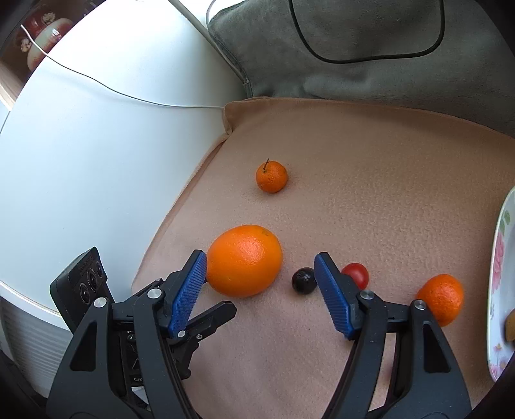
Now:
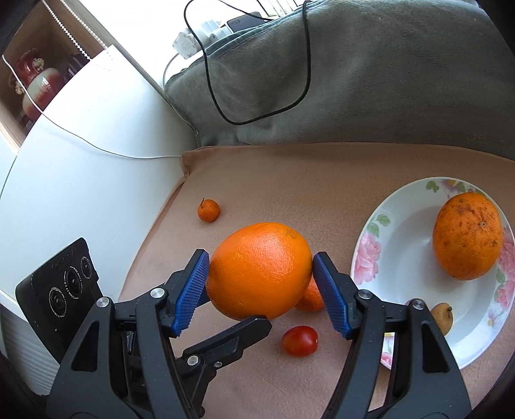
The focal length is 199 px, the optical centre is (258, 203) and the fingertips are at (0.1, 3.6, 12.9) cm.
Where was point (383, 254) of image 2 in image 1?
[504, 258]
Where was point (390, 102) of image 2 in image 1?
out of view
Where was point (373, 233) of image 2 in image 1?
[501, 231]
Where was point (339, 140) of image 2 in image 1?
[446, 112]
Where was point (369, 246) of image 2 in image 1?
[499, 246]
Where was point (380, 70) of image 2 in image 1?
out of view
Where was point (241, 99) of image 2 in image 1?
[331, 36]
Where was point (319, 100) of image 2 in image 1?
[441, 59]
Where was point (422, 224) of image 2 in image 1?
out of view
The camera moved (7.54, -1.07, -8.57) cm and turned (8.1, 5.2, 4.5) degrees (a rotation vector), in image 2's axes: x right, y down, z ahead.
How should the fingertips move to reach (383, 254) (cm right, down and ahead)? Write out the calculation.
In image 1: (504, 258)
Lens distortion: too large to triangulate
Depth by eye ≈ 14.8 cm
Right of the camera ≈ 11.1 cm
Down from the camera ≈ 4.5 cm
From the fingertips = (right, down, depth) - fingertips = (11.1, 4.5, 14.8) - (0.1, 3.6, 12.9) = (11.0, 0.9, 1.9) cm
If I closed now, would that point be between the fingertips? no
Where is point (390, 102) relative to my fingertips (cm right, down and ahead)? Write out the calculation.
In image 1: out of view, so can't triangulate
Depth by eye ≈ 14.6 cm
Right of the camera ≈ 13.1 cm
Down from the camera ≈ -10.0 cm
From the fingertips = (right, down, depth) - fingertips = (13.1, -10.0, 14.6) - (0.1, 3.6, 12.9) = (13.0, -13.6, 1.7) cm
If I closed now, would that point be between the fingertips? no
